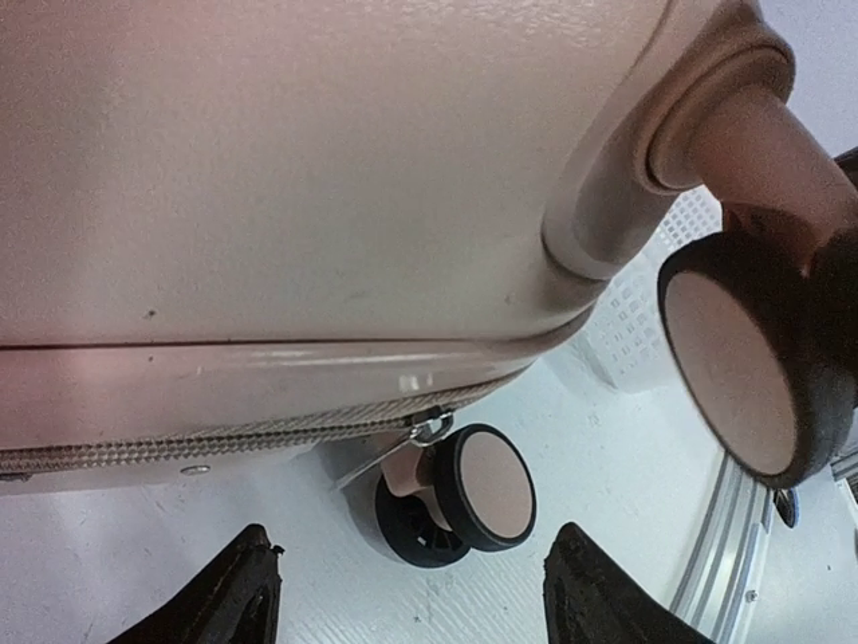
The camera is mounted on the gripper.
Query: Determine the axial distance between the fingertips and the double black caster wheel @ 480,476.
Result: Approximately 66 mm.
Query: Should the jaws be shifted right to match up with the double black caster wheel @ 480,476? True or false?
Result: True.
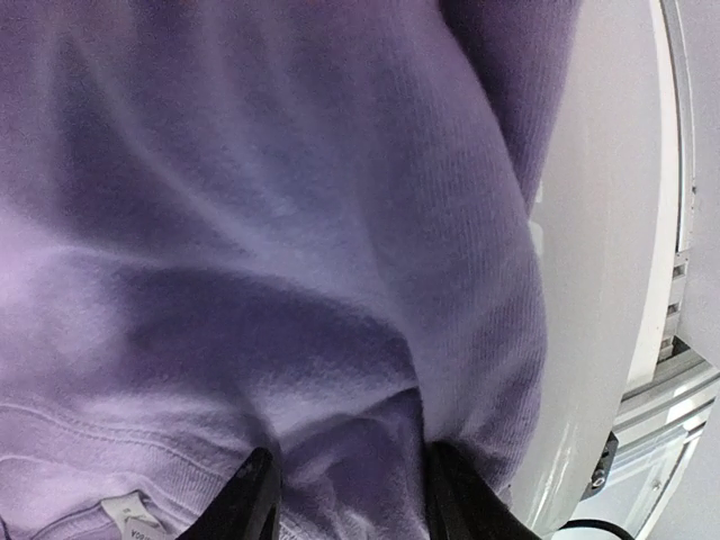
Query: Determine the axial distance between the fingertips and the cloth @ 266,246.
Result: Approximately 16 mm.
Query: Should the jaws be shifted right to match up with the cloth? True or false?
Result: False.
